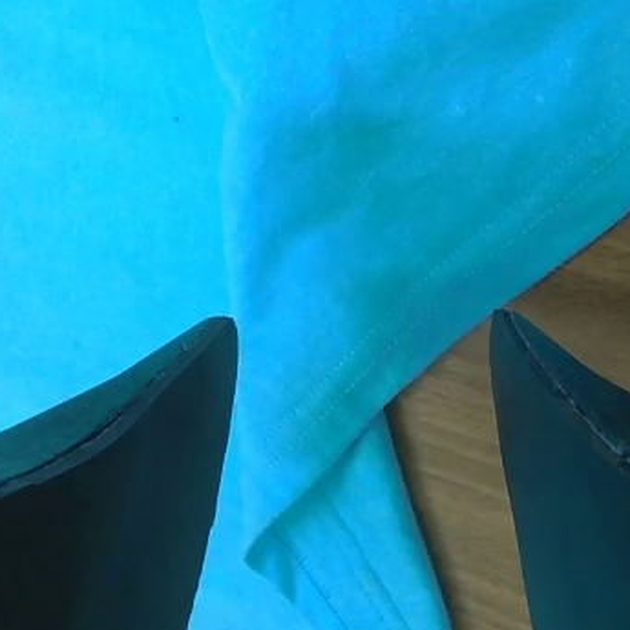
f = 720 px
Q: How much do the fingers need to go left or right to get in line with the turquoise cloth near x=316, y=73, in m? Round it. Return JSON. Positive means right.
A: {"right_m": -0.01}
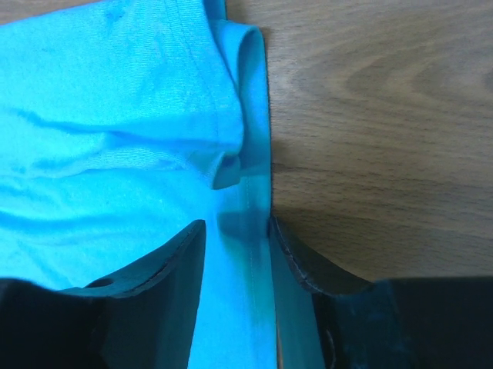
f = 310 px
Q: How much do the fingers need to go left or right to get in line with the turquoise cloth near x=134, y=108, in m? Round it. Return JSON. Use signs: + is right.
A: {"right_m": -0.05}
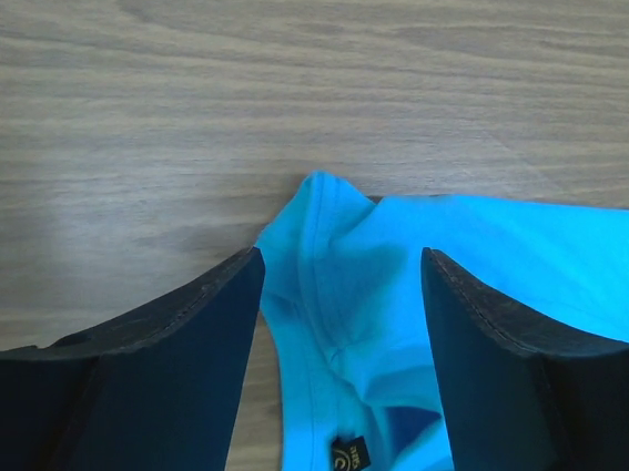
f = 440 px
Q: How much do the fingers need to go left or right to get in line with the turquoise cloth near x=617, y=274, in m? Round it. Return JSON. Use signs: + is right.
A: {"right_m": 0.13}
